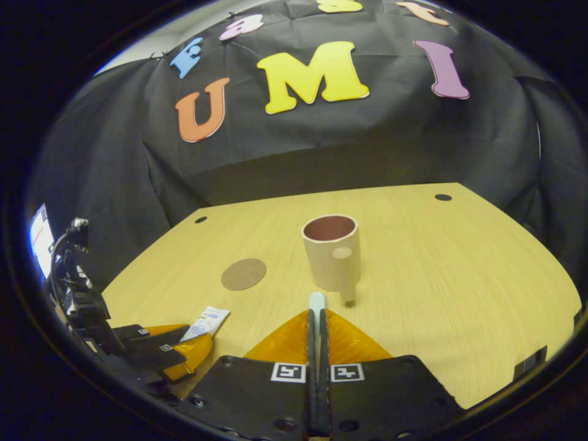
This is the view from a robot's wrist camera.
Between the point at (232,95) and the point at (219,293), the greater distance from the camera belongs to the point at (232,95).
By my estimate, the point at (269,120) is 0.634 m from the camera.
The point at (233,139) sits 0.700 m from the camera.
In this image, the point at (309,193) is behind the point at (424,244) by roughly 0.407 m.
The point at (333,201) has a depth from the camera of 0.584 m.
A straight line from the point at (269,120) to the point at (309,193) would be 0.350 m long.
